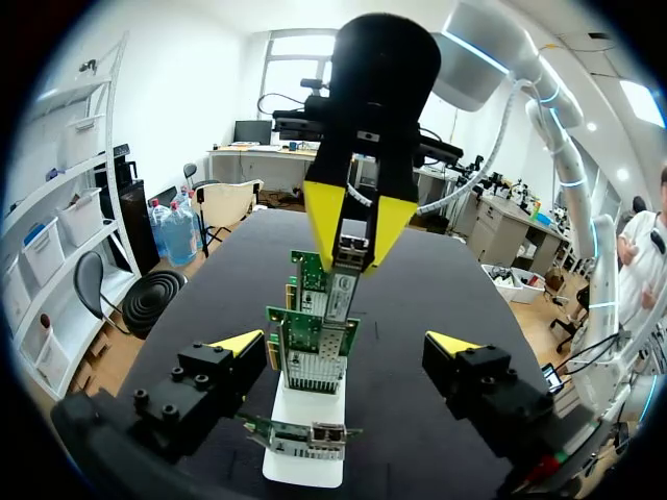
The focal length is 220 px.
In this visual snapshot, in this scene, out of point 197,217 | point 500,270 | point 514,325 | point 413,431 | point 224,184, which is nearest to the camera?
point 413,431

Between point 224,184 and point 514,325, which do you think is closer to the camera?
point 514,325

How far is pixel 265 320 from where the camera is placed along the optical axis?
305 millimetres

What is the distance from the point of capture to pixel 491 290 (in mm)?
454

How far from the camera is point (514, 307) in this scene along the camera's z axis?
5.040 ft

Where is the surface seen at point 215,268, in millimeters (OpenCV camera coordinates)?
(-254, 27, 381)

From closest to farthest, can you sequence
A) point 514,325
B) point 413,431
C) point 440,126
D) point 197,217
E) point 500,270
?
point 413,431
point 514,325
point 197,217
point 500,270
point 440,126

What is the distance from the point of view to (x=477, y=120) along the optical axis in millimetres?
2182

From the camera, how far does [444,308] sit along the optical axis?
0.381 meters

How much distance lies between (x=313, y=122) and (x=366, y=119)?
38mm

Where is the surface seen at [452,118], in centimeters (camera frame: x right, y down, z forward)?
(151.4, -189.5, 233.2)

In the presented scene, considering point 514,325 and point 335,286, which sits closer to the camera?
point 335,286

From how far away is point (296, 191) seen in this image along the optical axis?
290.3 cm

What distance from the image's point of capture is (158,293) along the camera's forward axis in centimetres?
55.0

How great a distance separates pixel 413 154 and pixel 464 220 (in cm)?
241.8

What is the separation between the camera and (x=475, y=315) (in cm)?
37.3

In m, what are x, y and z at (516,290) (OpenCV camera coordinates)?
(1.516, 0.311, 1.468)

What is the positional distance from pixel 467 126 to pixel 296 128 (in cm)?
328.6

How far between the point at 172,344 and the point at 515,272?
8.020 ft

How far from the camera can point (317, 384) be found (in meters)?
0.197

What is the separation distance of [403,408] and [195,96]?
2905 mm

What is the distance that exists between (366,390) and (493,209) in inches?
76.87

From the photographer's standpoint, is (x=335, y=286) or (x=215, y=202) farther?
(x=215, y=202)
